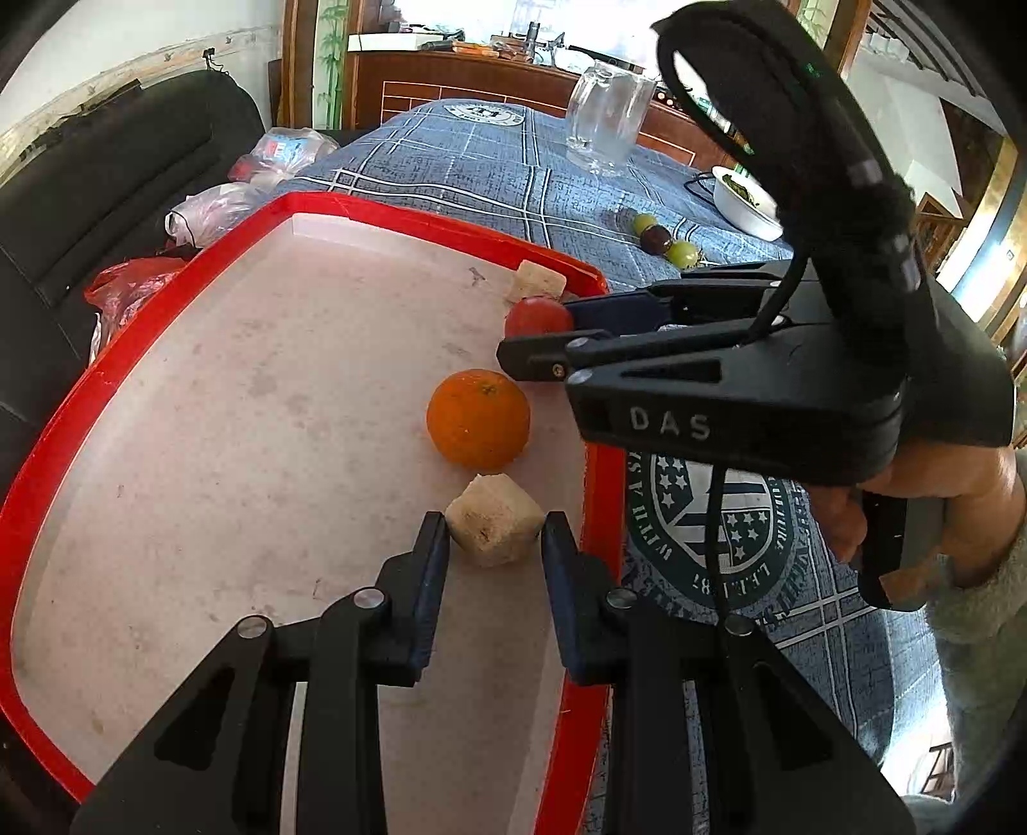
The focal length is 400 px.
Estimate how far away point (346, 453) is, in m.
0.134
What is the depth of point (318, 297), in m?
0.177
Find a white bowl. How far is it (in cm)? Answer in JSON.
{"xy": [757, 218], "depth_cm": 38.1}
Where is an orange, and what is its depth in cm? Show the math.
Position in the image: (479, 415)
Edge pixels: (430, 399), (527, 438)
Span in the image = √((527 − 430)² + (438 − 399)²) = 105 px
Actual span ≈ 3.5 cm
Depth = focal length × actual span ÷ span in the image = 400 × 3.5 ÷ 105 = 13.3 cm
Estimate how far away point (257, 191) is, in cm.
56.9
